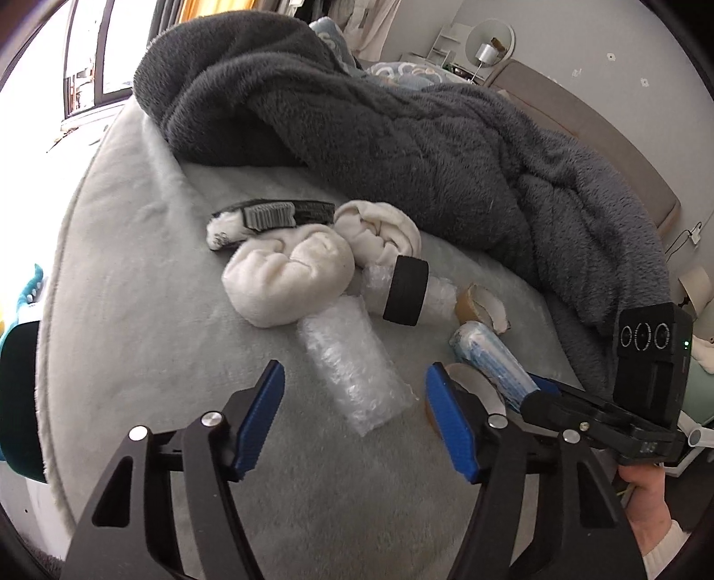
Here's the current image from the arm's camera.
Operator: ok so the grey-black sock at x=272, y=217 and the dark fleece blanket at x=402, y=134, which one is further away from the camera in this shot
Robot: The more distant is the dark fleece blanket.
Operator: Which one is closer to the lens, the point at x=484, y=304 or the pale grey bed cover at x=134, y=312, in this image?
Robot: The nearer one is the pale grey bed cover at x=134, y=312.
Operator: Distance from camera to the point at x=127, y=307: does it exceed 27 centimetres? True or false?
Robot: False
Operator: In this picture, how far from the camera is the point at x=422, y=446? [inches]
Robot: About 5.1 inches.
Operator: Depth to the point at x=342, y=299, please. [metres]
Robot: 0.136 metres.
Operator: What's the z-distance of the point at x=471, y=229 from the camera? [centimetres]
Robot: About 26.5 centimetres from the camera.
